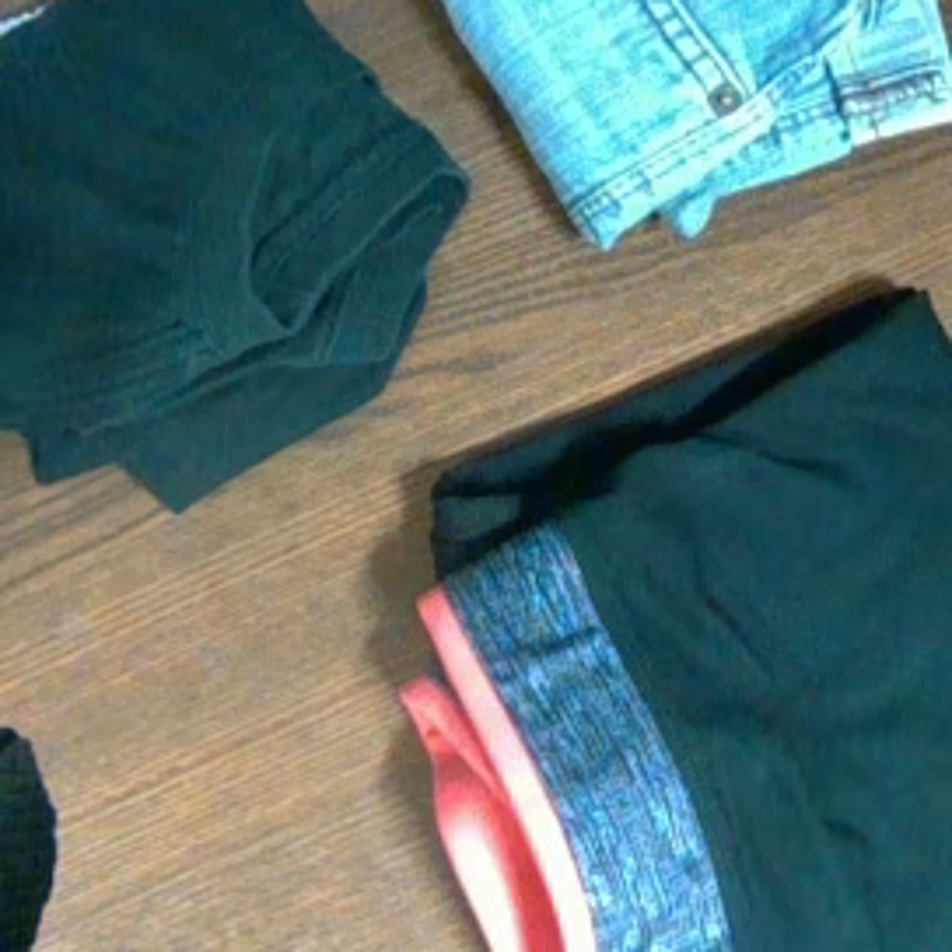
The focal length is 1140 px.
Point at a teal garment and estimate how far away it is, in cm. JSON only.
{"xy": [155, 190], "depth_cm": 33.8}
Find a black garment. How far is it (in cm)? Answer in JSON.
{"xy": [848, 607], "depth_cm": 33.7}
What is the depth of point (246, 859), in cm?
33.7
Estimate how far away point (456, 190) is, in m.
0.362
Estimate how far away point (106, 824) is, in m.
0.337
